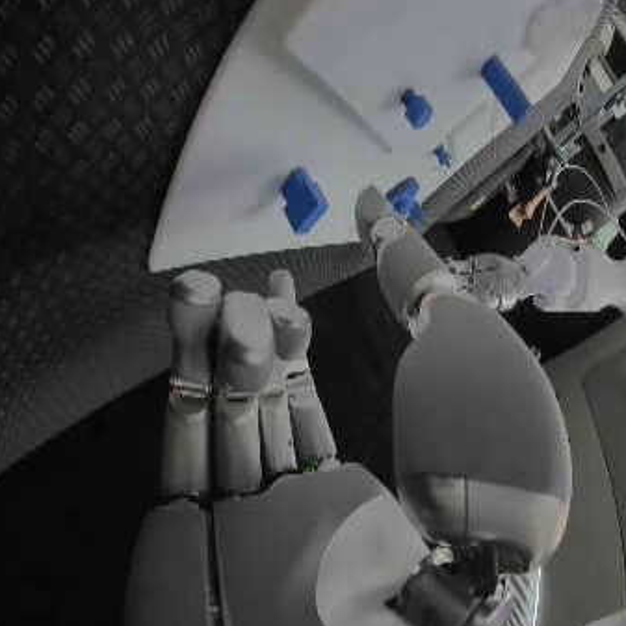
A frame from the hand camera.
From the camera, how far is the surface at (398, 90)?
I'd say 3.8 inches.
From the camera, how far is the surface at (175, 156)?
I'd say 3.4 inches.
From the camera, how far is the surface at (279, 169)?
I'd say 5.0 inches.
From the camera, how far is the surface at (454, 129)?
I'd say 7.7 inches.
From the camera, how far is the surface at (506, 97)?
I'd say 3.9 inches.
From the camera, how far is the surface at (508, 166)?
I'd say 42.0 inches.
